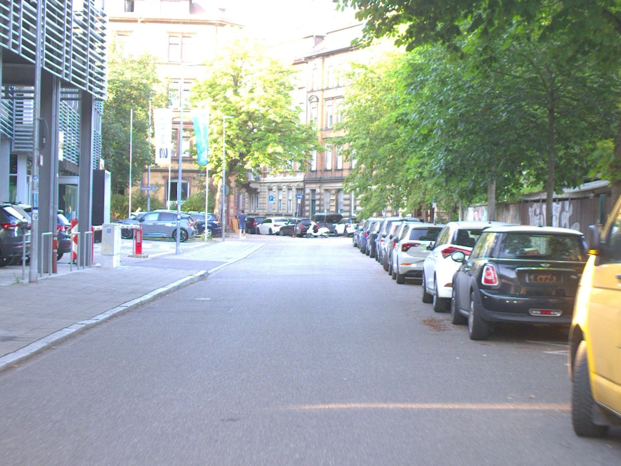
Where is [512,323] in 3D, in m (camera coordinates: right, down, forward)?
(2.48, 1.10, 16.97)

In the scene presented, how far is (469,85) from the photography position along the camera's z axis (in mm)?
34099

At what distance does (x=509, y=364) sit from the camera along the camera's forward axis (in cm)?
1417

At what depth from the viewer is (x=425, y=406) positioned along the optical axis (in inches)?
426

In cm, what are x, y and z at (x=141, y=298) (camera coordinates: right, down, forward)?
(-282, 108, 2305)

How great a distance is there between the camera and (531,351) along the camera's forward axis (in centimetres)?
1569

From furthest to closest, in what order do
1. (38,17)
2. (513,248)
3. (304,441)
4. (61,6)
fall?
(61,6)
(38,17)
(513,248)
(304,441)

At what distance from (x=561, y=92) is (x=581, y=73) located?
0.80 meters

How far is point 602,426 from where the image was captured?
9.29 m

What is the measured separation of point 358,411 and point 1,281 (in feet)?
52.1

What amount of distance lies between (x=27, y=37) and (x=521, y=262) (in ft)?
42.4

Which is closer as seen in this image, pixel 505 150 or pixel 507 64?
pixel 507 64

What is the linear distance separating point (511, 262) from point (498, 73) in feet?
42.5

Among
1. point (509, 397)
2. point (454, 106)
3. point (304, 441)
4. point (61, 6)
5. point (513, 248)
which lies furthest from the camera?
point (454, 106)

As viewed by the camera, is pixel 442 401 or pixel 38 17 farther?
pixel 38 17

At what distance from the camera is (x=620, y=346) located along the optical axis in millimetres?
8527

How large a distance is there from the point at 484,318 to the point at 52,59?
55.1 ft

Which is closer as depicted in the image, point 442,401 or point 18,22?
point 442,401

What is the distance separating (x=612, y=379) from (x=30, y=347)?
24.8 feet

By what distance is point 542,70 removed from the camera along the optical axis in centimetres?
3169

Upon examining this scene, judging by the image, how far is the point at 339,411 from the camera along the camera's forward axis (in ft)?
34.4

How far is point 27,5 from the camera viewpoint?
25981mm

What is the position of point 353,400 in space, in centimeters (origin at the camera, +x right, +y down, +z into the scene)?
(35, 134, 1111)
